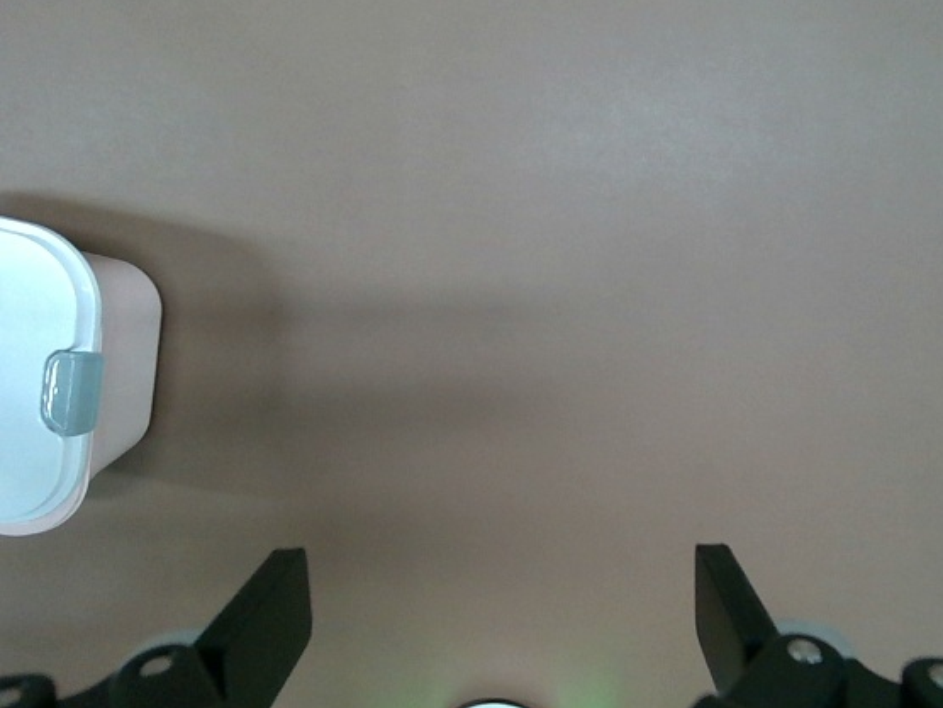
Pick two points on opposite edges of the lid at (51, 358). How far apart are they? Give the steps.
Actual size ≈ 24.0 cm
Edge pixels: (51, 231), (51, 527)
Size in pixels = 527 - 231 = 296 px
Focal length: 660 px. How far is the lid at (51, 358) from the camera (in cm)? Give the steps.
Distance from the camera = focal length × actual size / size in pixels = 660 × 24.0 / 296 = 53.5 cm
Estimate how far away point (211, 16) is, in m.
0.593
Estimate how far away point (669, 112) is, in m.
0.602
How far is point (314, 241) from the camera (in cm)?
62.8
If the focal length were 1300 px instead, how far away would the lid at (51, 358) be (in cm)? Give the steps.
Distance from the camera = focal length × actual size / size in pixels = 1300 × 24.0 / 296 = 105.4 cm
